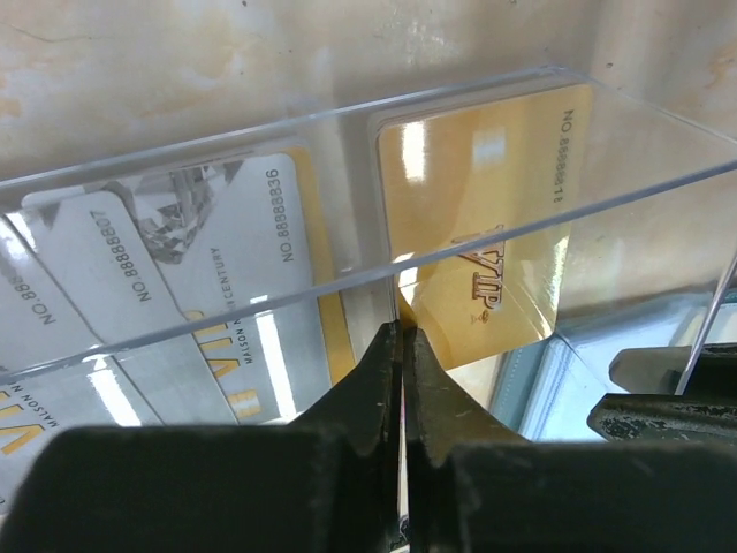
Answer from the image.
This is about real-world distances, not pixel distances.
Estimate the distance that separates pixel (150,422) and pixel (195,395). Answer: 0.015 meters.
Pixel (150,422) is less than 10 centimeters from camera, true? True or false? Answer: False.
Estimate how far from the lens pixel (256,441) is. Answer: 0.033 meters.
